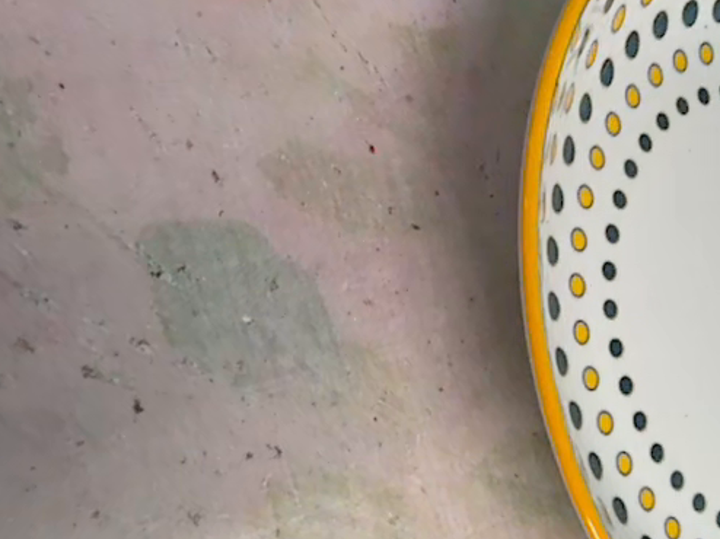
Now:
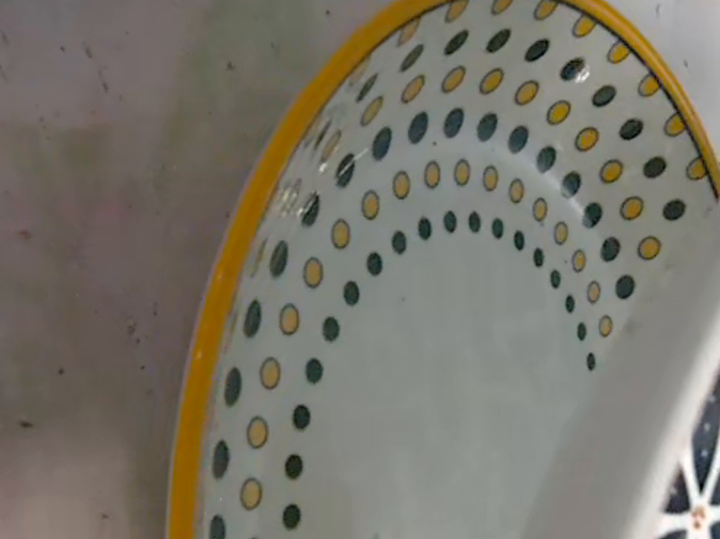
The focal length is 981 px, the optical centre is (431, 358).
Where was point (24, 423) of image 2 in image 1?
[414, 226]
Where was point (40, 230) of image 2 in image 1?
[417, 97]
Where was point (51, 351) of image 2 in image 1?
[429, 180]
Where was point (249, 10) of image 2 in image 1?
out of view
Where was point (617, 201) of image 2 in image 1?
out of view
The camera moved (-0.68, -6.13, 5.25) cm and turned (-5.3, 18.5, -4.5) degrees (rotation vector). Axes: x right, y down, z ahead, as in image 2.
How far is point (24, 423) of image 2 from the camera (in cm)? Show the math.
Same point in image 1: (414, 226)
Lens distortion: small, but non-square pixels can throw off triangulation
Estimated depth ~ 15.7 cm
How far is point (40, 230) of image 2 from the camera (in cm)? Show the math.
Same point in image 1: (417, 97)
Lens distortion: small, but non-square pixels can throw off triangulation
Estimated depth ~ 15.9 cm
